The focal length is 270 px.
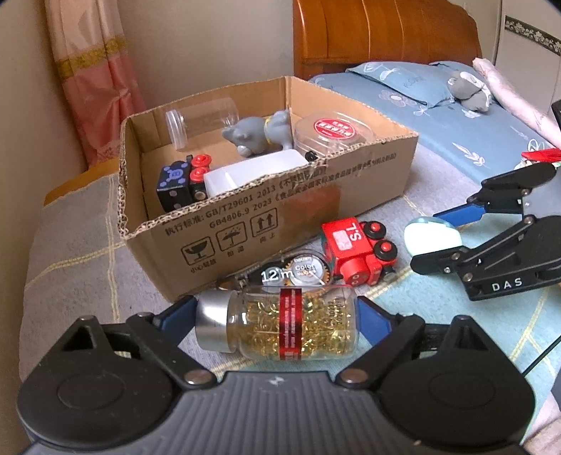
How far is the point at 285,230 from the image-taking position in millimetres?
195

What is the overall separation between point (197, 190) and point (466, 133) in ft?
2.741

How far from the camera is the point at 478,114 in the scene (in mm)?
801

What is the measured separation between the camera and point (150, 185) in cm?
26.5

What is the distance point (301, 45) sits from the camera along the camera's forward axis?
35.70 inches

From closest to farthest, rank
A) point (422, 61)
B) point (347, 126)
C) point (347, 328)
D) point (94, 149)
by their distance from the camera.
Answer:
point (347, 328)
point (347, 126)
point (94, 149)
point (422, 61)

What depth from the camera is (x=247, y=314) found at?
130 mm

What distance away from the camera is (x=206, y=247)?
0.538 feet

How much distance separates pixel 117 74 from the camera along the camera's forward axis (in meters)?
0.559

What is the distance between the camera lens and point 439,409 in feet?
0.133

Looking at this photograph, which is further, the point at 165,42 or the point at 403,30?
the point at 403,30

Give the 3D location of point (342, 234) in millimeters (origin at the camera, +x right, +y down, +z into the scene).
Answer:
(46, 5, 195)

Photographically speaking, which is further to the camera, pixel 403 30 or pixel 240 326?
pixel 403 30

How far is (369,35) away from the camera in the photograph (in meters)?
0.955

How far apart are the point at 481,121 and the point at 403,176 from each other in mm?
912

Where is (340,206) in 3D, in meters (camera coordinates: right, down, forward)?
(0.049, -0.017, 0.212)

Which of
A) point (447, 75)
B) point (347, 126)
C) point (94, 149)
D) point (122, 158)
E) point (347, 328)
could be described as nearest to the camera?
point (347, 328)

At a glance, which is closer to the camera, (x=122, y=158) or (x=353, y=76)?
(x=122, y=158)

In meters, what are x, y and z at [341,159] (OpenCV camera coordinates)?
(0.043, -0.047, 0.177)

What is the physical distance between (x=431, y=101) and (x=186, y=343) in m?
1.034

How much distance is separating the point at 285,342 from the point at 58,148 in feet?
2.356

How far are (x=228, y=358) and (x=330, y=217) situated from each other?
0.133m
